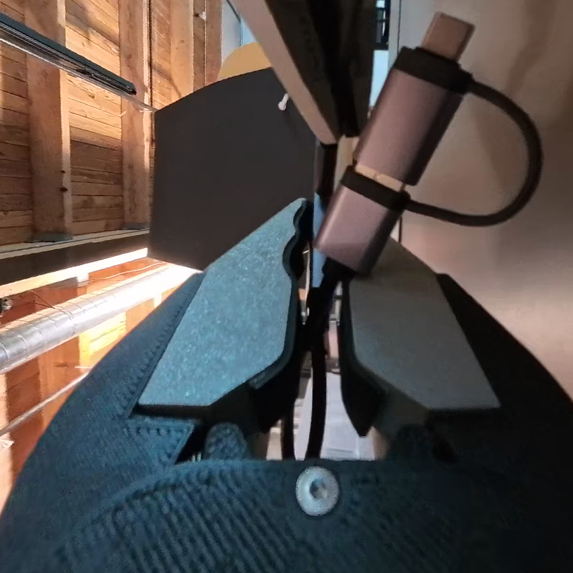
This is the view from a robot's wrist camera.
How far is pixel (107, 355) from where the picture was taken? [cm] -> About 7.9 centimetres from the camera.
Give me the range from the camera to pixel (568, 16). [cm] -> Depth: 9.6 centimetres.
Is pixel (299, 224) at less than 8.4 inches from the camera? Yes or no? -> yes
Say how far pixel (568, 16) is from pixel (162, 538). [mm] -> Roughly 164 millimetres in a straight line.
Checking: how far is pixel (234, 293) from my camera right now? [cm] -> It's 9.1 centimetres away.
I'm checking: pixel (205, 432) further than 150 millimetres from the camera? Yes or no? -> no
